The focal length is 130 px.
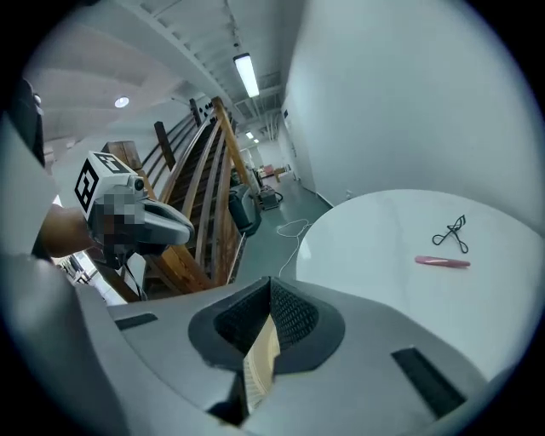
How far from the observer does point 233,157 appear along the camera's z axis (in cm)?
226.5

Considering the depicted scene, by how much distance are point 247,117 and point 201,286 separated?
14.523 feet

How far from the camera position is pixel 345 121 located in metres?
0.830

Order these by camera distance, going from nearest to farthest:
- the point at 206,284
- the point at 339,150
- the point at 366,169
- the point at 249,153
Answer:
the point at 206,284 < the point at 366,169 < the point at 339,150 < the point at 249,153

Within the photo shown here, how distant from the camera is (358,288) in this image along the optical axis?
0.160m

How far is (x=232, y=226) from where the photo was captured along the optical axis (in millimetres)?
1625

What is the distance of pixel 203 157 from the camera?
110.7 centimetres

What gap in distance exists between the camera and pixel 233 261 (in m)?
1.381

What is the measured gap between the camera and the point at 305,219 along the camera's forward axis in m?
1.922

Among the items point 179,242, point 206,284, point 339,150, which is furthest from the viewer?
point 339,150

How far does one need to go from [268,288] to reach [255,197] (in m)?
2.455

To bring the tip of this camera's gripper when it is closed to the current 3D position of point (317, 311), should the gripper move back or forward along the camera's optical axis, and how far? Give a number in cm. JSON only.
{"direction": "back", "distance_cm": 4.7}

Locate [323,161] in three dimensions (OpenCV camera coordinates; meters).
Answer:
(0.727, -0.749, 1.651)

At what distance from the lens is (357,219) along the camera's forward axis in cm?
30.2

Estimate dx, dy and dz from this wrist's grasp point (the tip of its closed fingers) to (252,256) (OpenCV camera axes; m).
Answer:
(-0.227, 0.469, 1.427)

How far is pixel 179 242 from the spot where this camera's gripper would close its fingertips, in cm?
11.9

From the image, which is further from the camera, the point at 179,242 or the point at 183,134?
the point at 183,134

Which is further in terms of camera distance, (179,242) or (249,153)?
(249,153)

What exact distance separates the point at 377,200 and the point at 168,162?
3.389 metres

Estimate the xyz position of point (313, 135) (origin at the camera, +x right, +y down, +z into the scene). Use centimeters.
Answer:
(61.1, -113.8, 162.8)

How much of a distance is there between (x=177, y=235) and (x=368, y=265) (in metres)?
0.299

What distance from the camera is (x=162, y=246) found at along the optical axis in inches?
6.04

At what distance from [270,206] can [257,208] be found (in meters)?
0.379

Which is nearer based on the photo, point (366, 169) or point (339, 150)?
point (366, 169)

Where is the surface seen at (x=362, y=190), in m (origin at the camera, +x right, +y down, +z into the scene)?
(0.780, -0.209, 0.955)

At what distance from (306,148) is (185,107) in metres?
4.326

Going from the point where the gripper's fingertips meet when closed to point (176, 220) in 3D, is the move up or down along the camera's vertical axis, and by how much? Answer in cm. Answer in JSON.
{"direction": "up", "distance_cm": 4.3}
